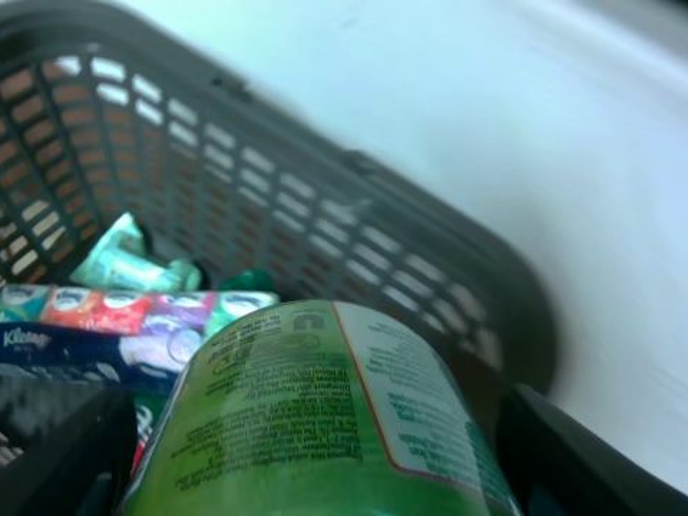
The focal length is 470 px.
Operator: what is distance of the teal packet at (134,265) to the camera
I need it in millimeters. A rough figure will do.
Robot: ~451mm
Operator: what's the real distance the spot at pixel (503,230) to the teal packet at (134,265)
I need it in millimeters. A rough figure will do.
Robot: ~352mm
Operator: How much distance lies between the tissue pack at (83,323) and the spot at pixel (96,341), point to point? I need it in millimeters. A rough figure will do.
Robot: ~22mm
